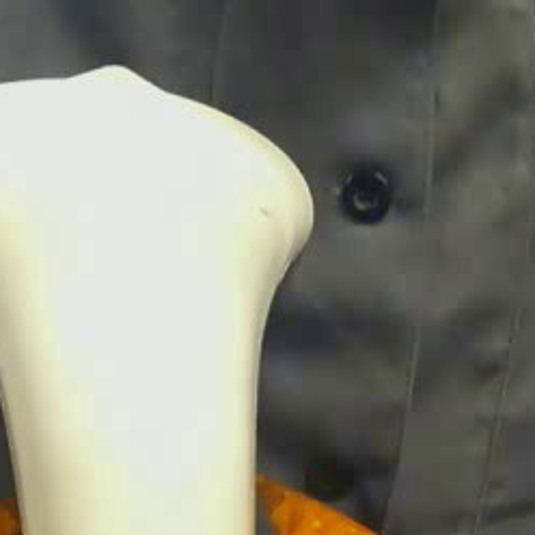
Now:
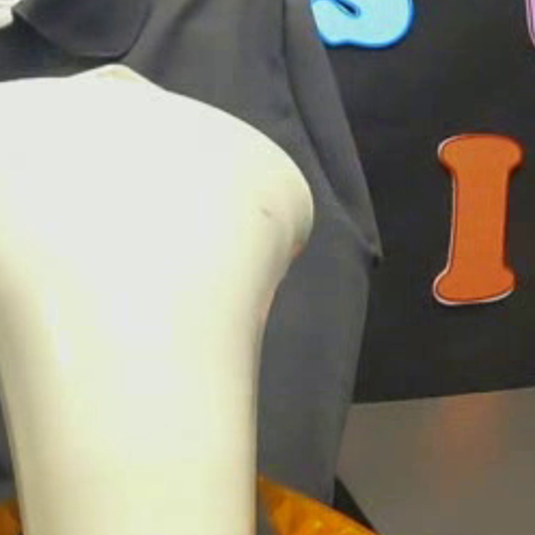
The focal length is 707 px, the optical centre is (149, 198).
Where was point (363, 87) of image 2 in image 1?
out of view
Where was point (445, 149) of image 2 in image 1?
out of view
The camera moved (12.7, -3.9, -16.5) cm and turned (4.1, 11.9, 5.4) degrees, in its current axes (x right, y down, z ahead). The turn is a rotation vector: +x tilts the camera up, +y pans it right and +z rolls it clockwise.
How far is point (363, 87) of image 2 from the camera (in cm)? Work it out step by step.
Same point in image 1: out of view, so can't triangulate
Depth by eye ≈ 110.0 cm
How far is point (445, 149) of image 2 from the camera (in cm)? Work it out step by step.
Same point in image 1: out of view, so can't triangulate
Depth by eye ≈ 110.8 cm
